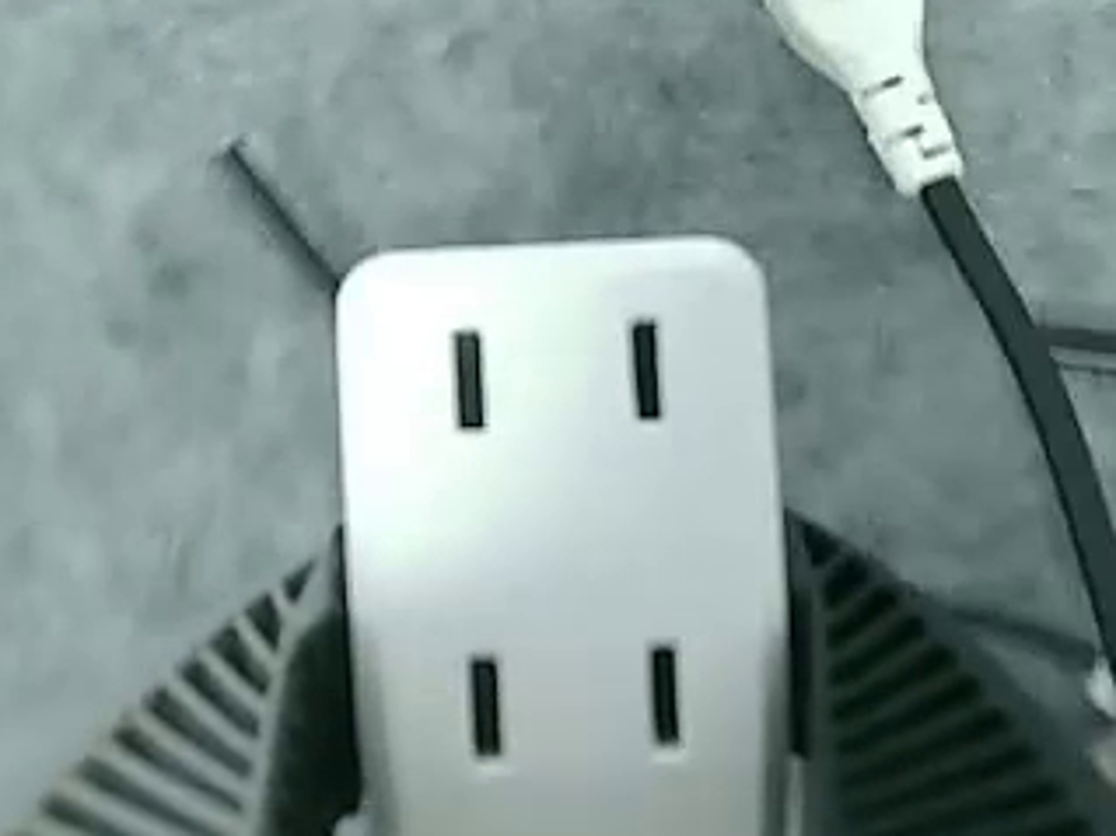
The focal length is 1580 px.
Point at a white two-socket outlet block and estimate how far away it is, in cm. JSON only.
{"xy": [568, 599], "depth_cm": 11.6}
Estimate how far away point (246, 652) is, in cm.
11.0
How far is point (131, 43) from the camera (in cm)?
21.7
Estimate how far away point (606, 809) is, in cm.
11.6
